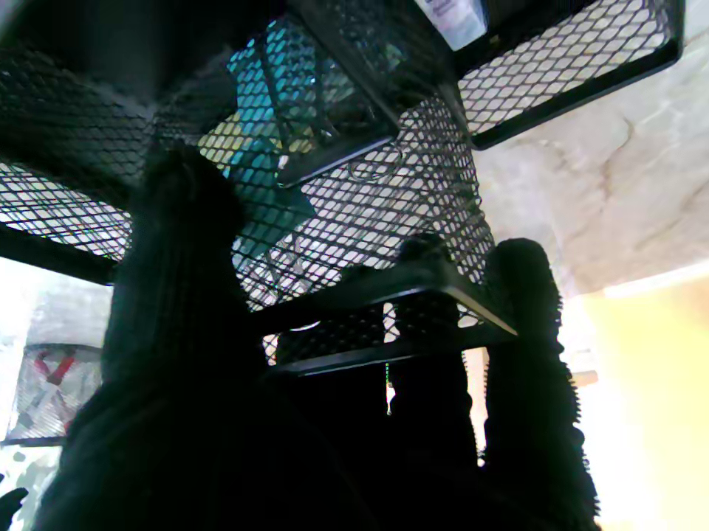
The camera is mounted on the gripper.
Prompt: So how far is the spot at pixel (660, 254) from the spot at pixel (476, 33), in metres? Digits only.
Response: 0.284

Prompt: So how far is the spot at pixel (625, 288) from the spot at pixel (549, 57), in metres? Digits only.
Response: 0.319

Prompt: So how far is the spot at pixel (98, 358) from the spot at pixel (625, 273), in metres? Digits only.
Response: 0.545

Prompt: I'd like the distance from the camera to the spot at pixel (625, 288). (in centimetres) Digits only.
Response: 38.2

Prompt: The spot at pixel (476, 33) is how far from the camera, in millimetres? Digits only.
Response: 132

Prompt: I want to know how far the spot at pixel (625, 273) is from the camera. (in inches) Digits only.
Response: 13.9

